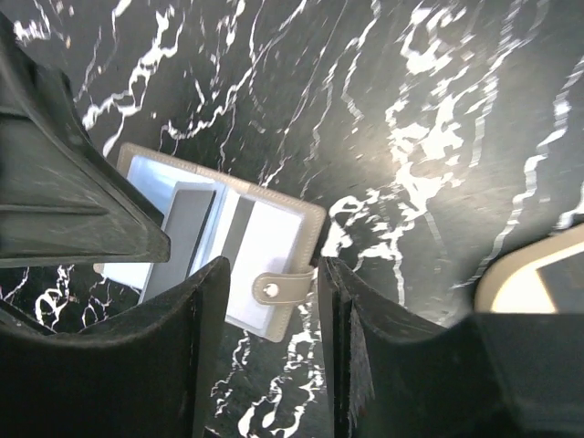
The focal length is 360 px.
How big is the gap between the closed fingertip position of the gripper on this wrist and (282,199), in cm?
11.1

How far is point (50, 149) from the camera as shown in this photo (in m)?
0.152

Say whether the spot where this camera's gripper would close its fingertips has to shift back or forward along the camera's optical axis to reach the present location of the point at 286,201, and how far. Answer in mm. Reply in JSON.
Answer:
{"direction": "forward", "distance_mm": 105}

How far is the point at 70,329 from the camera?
0.307 meters

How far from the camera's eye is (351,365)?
0.087m

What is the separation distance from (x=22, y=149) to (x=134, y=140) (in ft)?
0.450

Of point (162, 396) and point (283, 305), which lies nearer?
point (162, 396)

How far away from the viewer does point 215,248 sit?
10.21 inches

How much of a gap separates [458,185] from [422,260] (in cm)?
5.5

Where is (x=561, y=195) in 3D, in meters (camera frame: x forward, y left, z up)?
(0.222, -0.168, 0.017)

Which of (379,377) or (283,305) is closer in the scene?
(379,377)

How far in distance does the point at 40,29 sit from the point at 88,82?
0.205 ft

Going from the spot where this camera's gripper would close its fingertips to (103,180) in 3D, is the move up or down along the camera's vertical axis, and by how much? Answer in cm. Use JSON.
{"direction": "up", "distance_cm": 3.6}

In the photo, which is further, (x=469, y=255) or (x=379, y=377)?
(x=469, y=255)

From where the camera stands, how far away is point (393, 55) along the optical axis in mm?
237

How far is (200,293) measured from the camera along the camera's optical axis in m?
0.102

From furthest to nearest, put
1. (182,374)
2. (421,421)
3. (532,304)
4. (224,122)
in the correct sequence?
(224,122), (532,304), (182,374), (421,421)

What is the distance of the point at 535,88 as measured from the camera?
0.221 m

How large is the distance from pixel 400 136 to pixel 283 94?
0.283ft

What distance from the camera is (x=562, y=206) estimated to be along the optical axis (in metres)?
0.222

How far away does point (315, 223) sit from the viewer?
0.252 metres

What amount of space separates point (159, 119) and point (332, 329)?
22.7 centimetres

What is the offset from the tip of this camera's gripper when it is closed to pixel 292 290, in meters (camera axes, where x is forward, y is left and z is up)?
(0.085, -0.008, -0.028)

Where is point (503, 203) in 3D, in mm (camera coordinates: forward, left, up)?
(229, -136, 12)

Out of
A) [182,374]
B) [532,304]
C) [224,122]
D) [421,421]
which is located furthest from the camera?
[224,122]

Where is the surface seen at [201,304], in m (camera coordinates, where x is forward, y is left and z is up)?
(0.103, 0.026, -0.023)

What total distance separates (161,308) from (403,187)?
0.634 feet
